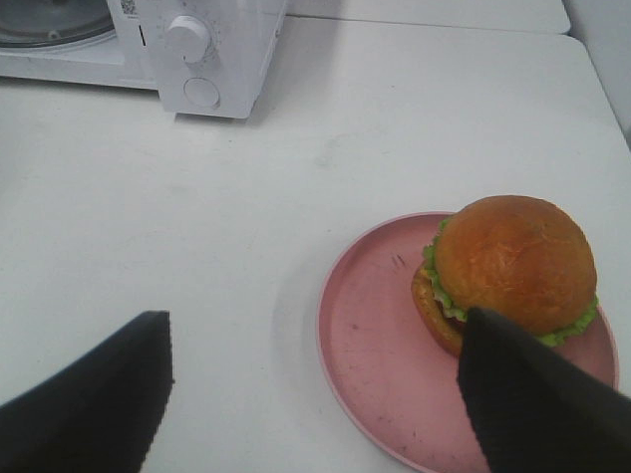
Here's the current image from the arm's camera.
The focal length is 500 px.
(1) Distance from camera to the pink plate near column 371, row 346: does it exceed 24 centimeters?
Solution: yes
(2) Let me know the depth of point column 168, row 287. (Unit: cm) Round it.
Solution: 41 centimeters
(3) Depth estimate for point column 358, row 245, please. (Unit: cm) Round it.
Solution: 41 centimeters
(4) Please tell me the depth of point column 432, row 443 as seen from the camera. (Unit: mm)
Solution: 335 millimeters
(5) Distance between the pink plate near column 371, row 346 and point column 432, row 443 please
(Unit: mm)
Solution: 76 millimeters
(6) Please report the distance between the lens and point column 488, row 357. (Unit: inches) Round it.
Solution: 4 inches
